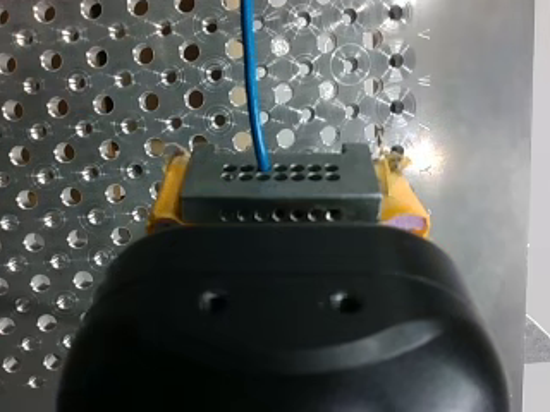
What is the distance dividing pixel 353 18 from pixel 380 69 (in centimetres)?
2.5

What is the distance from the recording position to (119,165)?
0.23m

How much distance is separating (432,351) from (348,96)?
0.18 metres

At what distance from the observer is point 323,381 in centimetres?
6.5

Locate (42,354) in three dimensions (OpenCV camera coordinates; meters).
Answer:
(-0.113, 0.072, 0.248)

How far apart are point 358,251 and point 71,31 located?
19.0 cm

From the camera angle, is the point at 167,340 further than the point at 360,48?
No

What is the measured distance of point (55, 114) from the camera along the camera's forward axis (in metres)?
0.23

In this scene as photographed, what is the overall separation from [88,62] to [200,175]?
0.443 feet

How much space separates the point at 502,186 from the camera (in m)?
0.24

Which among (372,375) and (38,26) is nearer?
(372,375)

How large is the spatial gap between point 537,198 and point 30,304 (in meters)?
0.25

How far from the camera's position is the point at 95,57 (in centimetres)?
22.5

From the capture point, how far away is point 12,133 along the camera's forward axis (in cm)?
22.9

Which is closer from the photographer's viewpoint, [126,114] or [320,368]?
[320,368]

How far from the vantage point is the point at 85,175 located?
0.767 feet

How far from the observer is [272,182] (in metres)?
0.12

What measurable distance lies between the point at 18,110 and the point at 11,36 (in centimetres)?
3.1

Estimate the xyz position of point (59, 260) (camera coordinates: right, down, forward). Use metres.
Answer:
(-0.101, 0.025, 0.240)

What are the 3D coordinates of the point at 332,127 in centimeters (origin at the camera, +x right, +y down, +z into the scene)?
(2.6, -3.6, 23.5)

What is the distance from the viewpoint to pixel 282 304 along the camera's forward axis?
7.4 centimetres
